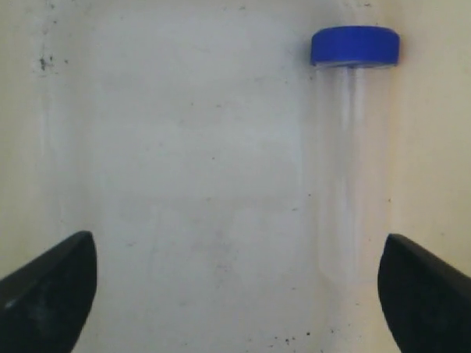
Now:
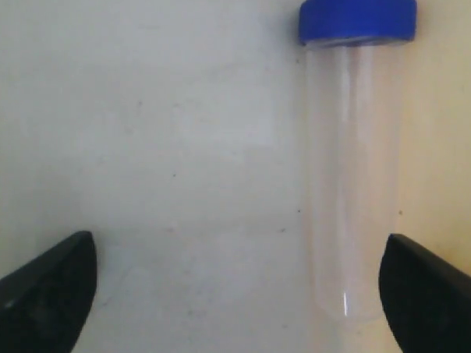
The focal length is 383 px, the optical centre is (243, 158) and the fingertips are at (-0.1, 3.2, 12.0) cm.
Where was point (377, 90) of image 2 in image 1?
[372, 103]
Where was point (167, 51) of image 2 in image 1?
[212, 68]
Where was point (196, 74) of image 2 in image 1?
[233, 85]
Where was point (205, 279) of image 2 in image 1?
[232, 241]
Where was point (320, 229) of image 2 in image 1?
[327, 210]
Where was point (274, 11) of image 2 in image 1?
[293, 38]
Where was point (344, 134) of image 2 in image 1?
[346, 137]
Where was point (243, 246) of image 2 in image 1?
[264, 218]
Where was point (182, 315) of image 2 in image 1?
[212, 268]
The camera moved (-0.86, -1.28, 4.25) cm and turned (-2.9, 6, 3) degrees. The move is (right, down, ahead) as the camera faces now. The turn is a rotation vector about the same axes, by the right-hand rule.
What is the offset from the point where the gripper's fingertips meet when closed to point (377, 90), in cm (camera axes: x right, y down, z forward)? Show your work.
In image 1: (372, 103)
Lens distortion: small
Corrected for the turn = (372, 103) rotated by (2.9, -6, -3) degrees = (326, 79)
Shift in x = 326 − 377 = -51 px
Pixels from centre = 326 − 243 = 83 px
Depth = (focal length × move right − pixels from centre × move ahead) ÷ shift = (383 × (-0.86) − 83 × 4.25) ÷ (-51) = (-329.38 − 352.75) ÷ (-51) = -682.13 ÷ (-51) = 13.4 cm
Right of the camera = (x − centre x) × depth ÷ focal length = (377 − 243) × 13.4 ÷ 383 = 4.7 cm
Down from the camera = (y − centre y) × depth ÷ focal length = (90 − 158) × 13.4 ÷ 383 = -2.4 cm
Offset = (right, down, depth) − fingertips = (4.7, -2.4, 13.4) − (-0.1, 3.2, 12.0) = (4.8, -5.6, 1.4) cm
Between the fingers? no
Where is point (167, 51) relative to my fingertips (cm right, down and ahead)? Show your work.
In image 1: (212, 68)
Lens distortion: small
Corrected for the turn = (212, 68) rotated by (2.9, -6, -3) degrees = (165, 49)
Shift in x = 165 − 167 = -2 px, too small to triangulate
Estimated depth ≈ 12.0 cm
Right of the camera = (x − centre x) × depth ÷ focal length = (167 − 243) × 12.0 ÷ 383 = -2.4 cm
Down from the camera = (y − centre y) × depth ÷ focal length = (51 − 158) × 12.0 ÷ 383 = -3.4 cm
Offset = (right, down, depth) − fingertips = (-2.4, -3.4, 12.0) − (-0.1, 3.2, 12.0) = (-2.3, -6.6, 0.0) cm
Between the fingers? no
